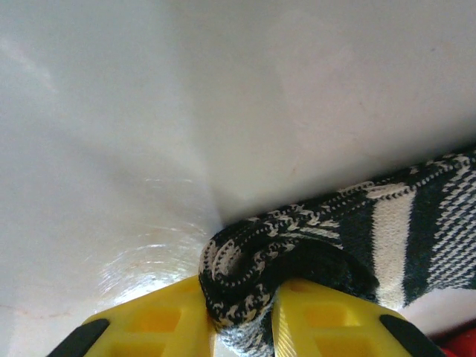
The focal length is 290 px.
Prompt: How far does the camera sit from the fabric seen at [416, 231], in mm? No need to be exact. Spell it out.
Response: Eighty-nine millimetres.

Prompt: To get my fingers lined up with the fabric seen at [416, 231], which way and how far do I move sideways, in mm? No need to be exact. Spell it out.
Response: Right: fifty-three millimetres.

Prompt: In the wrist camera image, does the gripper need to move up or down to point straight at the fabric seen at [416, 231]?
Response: Up.

